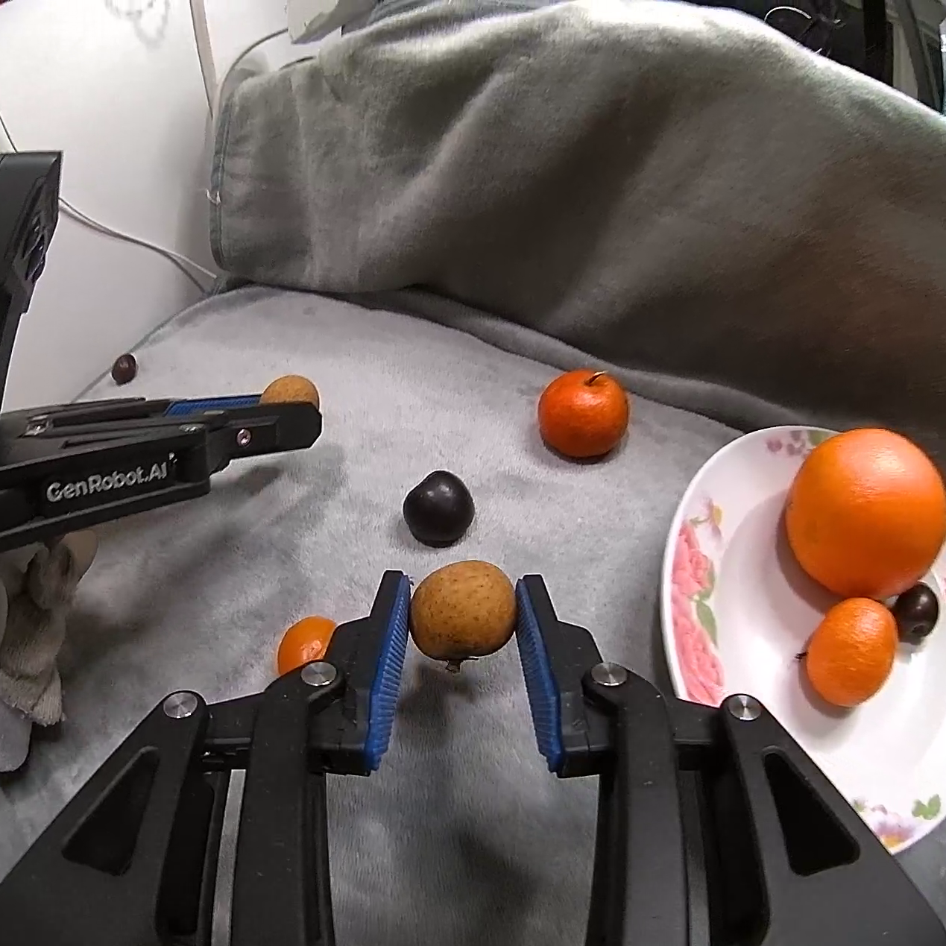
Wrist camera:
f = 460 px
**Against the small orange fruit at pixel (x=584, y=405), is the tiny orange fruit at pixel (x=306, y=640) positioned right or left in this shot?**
left

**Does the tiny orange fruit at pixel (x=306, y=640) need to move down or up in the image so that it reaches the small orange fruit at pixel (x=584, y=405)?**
up

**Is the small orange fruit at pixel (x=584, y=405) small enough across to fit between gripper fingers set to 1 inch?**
No.

